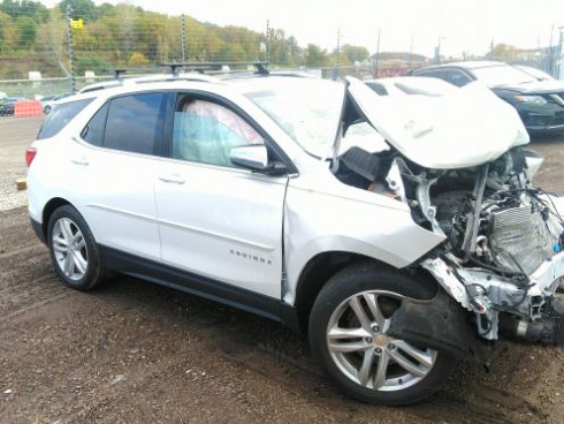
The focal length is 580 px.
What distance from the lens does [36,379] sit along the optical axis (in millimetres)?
3564

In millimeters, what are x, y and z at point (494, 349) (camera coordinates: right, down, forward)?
(1360, 881, 3761)

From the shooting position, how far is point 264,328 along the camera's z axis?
4163 millimetres

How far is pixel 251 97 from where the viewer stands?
3844mm

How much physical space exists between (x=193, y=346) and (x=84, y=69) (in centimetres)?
1808

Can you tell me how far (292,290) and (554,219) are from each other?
5.52 ft

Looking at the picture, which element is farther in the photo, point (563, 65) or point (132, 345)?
point (563, 65)

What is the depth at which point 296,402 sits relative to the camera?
3265 millimetres

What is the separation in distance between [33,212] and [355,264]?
3.30 metres

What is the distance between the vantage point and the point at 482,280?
2973mm

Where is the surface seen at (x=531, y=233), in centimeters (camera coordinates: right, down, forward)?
(138, 12, 325)

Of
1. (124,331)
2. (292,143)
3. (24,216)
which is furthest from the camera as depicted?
(24,216)

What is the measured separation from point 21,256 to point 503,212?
4.73 m

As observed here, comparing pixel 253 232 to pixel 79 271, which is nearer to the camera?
pixel 253 232

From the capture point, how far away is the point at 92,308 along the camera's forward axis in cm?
459

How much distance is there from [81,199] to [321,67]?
1590 centimetres

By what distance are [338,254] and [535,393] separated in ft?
4.46

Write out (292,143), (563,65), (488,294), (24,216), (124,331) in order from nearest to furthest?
(488,294) → (292,143) → (124,331) → (24,216) → (563,65)

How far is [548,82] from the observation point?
11.4 meters

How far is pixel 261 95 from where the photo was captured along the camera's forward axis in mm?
3940

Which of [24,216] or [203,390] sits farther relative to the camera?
[24,216]

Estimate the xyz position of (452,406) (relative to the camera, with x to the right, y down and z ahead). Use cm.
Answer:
(94, 106, 322)

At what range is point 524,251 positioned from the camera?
318 cm
